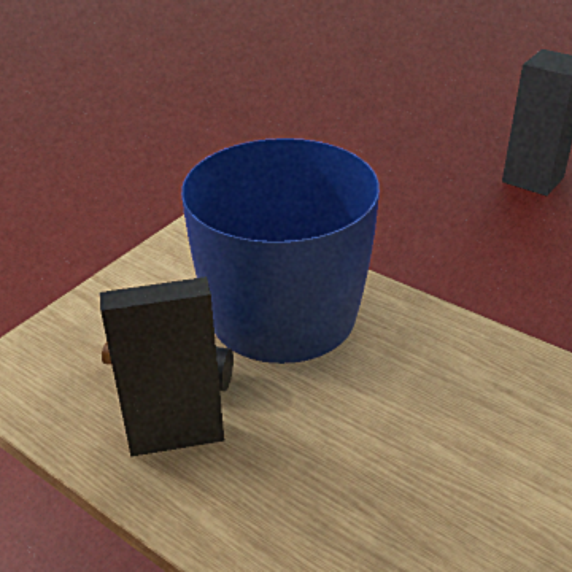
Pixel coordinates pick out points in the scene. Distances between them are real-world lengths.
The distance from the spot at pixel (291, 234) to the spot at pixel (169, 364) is 39 centimetres.
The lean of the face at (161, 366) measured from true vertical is 0°.
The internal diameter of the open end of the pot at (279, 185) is 25 centimetres.
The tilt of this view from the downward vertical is 52°.
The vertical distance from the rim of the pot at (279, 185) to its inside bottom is 21 centimetres.
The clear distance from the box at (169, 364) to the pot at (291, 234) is 10 centimetres.
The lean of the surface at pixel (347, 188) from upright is 3°.
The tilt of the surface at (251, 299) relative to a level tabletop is 85°.
